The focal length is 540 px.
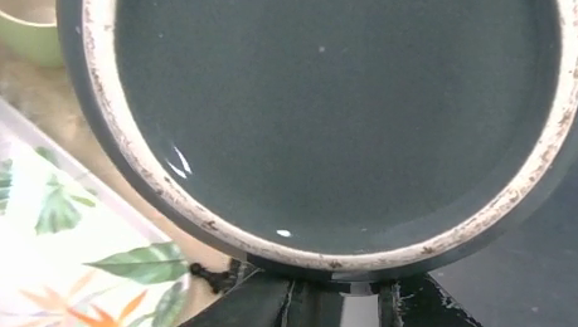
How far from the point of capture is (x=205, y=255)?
490 mm

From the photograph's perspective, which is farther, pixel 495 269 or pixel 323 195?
pixel 495 269

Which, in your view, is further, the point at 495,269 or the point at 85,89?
the point at 495,269

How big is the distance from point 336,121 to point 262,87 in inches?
0.56

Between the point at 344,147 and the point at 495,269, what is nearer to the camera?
the point at 344,147

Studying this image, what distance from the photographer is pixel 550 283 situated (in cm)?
57.7

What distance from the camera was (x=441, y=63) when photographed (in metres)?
0.090

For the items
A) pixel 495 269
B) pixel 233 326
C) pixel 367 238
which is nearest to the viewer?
pixel 233 326

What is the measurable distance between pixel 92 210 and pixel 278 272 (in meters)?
0.396

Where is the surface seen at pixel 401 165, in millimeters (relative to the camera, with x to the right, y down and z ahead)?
(21, 0, 97)

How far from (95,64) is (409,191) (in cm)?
5.8

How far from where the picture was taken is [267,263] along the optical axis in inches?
4.12

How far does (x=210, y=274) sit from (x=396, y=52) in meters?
0.414

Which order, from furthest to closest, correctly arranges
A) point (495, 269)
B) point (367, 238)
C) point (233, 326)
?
point (495, 269) → point (367, 238) → point (233, 326)

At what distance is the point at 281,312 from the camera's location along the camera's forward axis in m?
0.086

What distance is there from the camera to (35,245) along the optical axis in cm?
45.0

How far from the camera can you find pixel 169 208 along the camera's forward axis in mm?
104

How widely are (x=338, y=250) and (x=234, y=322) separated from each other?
0.025 m

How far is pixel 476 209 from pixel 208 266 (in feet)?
1.355

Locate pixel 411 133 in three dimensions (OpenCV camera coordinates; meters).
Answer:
(0.022, -0.005, 0.095)

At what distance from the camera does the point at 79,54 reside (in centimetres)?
9.7

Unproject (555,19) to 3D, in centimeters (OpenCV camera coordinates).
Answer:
(4.3, -2.3, 8.1)

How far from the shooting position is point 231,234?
10.3cm
